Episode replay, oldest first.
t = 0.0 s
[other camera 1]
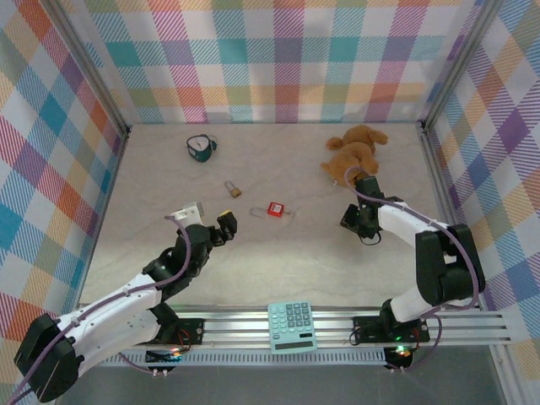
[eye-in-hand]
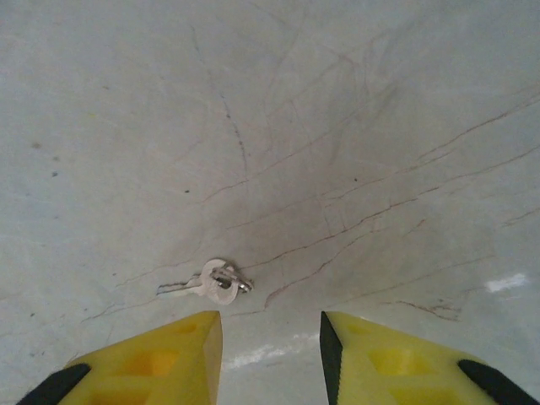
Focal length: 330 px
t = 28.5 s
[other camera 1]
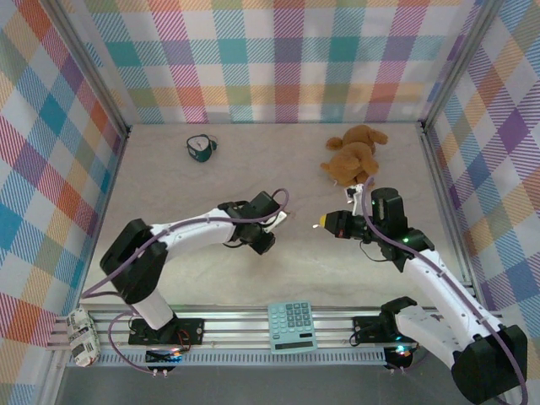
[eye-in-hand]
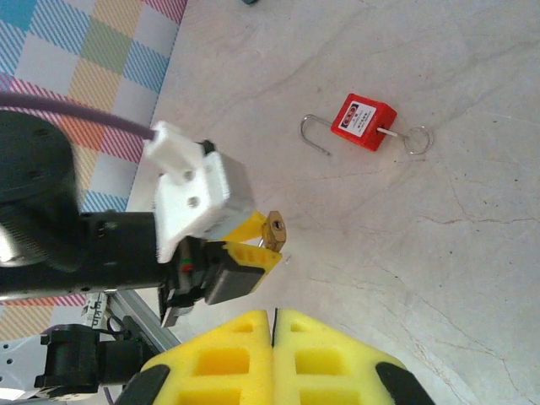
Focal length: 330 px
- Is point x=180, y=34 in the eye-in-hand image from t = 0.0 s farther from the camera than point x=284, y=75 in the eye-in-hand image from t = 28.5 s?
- no
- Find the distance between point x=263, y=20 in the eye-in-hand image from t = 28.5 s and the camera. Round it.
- about 48 centimetres
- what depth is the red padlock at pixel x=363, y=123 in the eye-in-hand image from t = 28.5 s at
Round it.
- about 28 centimetres
